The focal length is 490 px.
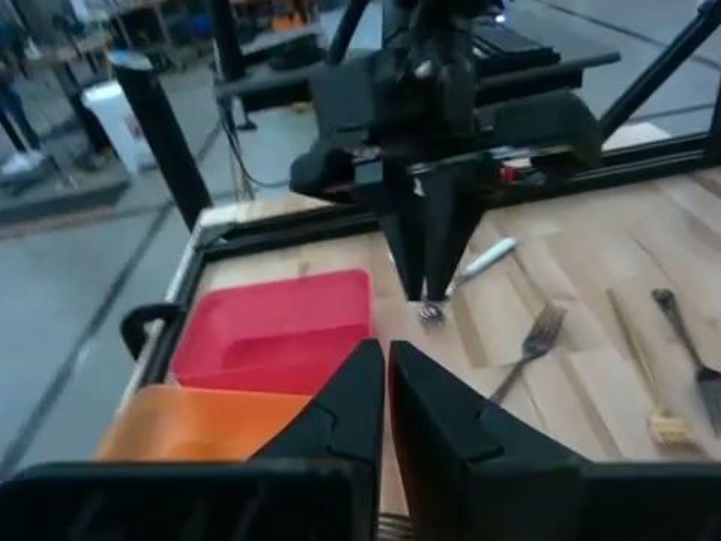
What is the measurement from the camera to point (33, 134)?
13.231 ft

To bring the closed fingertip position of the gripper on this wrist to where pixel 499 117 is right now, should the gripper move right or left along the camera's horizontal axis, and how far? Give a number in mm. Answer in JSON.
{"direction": "right", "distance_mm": 64}

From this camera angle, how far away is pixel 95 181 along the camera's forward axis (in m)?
3.691

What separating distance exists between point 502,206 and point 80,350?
6.413 feet

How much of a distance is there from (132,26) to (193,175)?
4.011 meters

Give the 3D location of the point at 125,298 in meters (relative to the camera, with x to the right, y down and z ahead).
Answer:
(-1.120, 0.133, 2.265)

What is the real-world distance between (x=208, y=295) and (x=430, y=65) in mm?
355

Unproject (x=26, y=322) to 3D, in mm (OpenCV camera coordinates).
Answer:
(-1602, 248, 2246)

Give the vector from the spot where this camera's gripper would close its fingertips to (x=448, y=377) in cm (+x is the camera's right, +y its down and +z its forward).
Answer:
(1.0, -0.1, -2.5)

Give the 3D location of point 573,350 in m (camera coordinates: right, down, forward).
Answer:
(0.194, 0.074, 0.451)

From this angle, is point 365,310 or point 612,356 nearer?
point 612,356

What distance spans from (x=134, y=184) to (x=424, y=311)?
11.430 ft

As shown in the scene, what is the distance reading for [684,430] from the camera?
36.8 cm

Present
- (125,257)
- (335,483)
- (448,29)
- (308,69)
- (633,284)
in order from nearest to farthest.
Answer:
(335,483) → (448,29) → (633,284) → (308,69) → (125,257)

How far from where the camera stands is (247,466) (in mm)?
35

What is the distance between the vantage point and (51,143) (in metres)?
4.305

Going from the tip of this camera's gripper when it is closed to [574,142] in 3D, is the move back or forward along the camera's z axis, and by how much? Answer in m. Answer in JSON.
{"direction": "forward", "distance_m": 0.130}

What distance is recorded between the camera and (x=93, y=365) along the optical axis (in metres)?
1.897

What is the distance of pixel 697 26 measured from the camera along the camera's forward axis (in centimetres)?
56.7

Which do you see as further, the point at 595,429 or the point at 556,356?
the point at 556,356

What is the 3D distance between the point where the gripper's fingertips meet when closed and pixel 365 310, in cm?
40.5

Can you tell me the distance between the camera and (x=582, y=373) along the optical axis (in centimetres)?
42.9

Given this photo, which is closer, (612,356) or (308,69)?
(612,356)

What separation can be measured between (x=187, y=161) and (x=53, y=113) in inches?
142.96

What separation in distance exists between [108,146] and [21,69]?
2.625ft

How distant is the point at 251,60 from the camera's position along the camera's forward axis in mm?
1052

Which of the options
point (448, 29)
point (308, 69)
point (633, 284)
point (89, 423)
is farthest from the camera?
point (89, 423)
